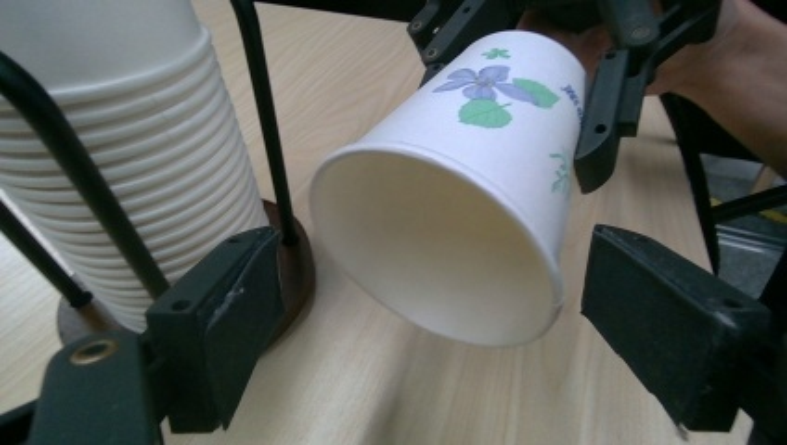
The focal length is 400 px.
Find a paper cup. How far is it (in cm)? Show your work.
Pixel: (440, 195)
Opposite edges: (319, 168), (567, 195)
Span in pixels = √((567 − 319)² + (195 − 168)²) = 249 px
Actual span ≈ 5.8 cm
Depth = focal length × actual span / span in pixels = 400 × 5.8 / 249 = 9.3 cm
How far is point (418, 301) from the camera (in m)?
0.11
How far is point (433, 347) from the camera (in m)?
0.17
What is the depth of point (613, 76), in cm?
12.0
